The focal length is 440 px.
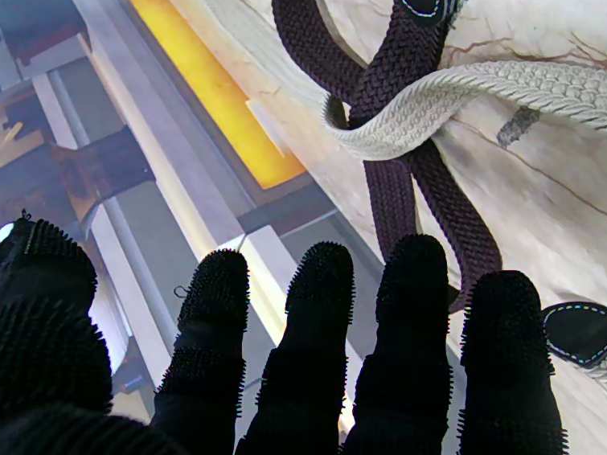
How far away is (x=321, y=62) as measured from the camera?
0.278 metres

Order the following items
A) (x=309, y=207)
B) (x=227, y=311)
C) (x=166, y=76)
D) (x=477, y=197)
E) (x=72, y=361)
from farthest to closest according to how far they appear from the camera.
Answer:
1. (x=166, y=76)
2. (x=309, y=207)
3. (x=477, y=197)
4. (x=227, y=311)
5. (x=72, y=361)

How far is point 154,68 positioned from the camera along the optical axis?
706 mm

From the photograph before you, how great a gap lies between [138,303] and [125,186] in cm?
17.7

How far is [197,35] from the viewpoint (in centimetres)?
74.0

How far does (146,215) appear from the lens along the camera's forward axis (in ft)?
1.815

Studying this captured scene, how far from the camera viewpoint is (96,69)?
0.711 m

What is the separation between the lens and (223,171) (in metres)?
0.591

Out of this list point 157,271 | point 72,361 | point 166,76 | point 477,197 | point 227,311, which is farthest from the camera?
point 166,76

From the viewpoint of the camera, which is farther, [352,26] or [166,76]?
[166,76]

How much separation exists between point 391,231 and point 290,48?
0.487 ft

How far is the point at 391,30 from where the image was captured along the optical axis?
22.7 cm

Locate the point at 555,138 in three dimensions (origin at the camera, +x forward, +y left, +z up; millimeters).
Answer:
(184, -99, 35)

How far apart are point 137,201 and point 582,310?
501 mm

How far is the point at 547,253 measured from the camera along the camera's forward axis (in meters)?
0.229

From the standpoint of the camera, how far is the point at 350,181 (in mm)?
462

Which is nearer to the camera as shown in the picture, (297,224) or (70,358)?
(70,358)

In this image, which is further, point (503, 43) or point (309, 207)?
point (309, 207)

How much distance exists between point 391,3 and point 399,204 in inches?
5.56

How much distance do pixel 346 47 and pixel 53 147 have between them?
51.4cm

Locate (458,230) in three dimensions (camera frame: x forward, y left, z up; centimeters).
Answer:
(25.5, -8.7, -0.2)

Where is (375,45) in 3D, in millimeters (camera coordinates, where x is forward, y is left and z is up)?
(267, -41, 105)

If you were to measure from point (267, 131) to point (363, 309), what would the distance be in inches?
11.55
